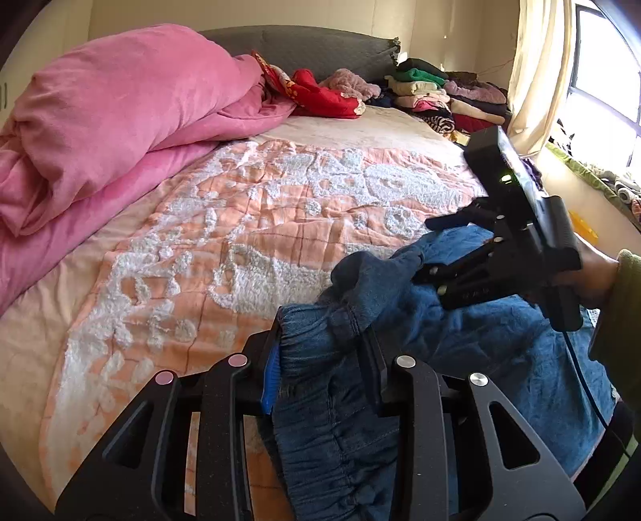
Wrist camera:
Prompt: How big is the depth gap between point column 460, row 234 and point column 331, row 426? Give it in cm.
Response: Point column 460, row 234 is farther by 9.9 cm.

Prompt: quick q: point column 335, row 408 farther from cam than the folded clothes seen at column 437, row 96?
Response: No

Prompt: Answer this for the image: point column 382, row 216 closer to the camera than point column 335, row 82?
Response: Yes

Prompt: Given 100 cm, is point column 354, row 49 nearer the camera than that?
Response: No

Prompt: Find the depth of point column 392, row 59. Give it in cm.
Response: About 146.8 cm from the camera.

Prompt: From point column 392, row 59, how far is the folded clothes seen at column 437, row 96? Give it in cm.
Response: It's about 57.8 cm.

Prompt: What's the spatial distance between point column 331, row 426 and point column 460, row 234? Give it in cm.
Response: Best guess: 21.4 cm.

